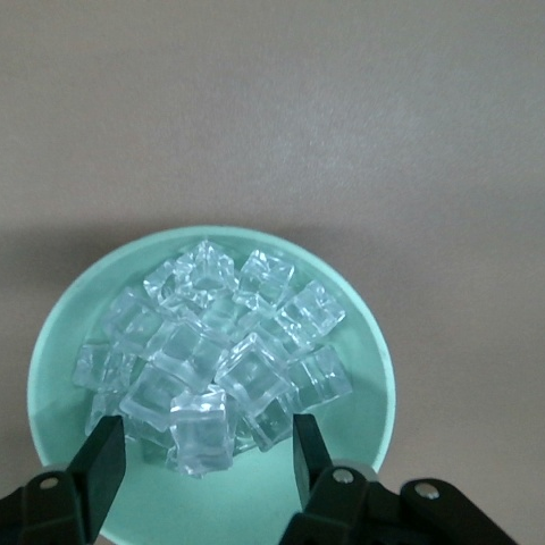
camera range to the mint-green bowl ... 189 mm
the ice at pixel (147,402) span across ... 18 mm
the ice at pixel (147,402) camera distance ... 183 mm
